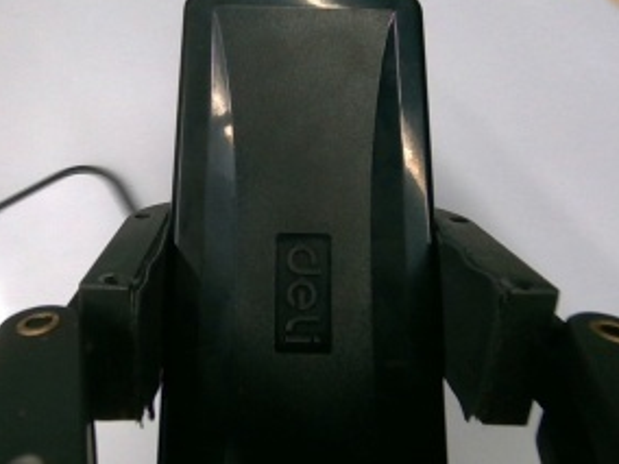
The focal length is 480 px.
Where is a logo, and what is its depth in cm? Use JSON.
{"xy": [301, 249], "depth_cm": 7.7}
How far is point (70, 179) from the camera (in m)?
0.20
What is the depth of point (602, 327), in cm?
6.1
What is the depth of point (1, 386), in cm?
5.0
